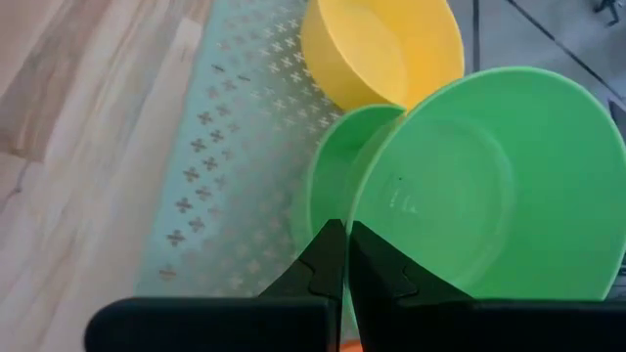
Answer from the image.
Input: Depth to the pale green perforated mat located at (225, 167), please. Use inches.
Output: 6.6
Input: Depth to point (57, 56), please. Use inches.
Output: 10.2
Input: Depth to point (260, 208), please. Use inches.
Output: 6.8
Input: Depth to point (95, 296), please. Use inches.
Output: 9.3
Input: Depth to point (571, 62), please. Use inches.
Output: 115.1
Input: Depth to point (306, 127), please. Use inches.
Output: 7.8
